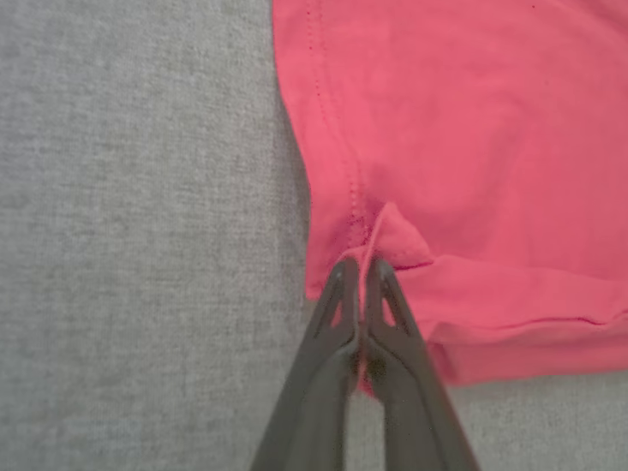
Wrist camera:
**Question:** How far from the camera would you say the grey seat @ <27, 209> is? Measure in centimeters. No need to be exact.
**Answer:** 10

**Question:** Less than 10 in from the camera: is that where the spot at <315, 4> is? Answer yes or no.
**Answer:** yes

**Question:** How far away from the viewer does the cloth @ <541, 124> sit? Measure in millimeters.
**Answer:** 177

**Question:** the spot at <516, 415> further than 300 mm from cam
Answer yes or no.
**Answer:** no

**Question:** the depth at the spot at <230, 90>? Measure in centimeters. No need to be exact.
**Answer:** 13

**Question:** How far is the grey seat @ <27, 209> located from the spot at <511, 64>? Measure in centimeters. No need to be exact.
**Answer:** 19

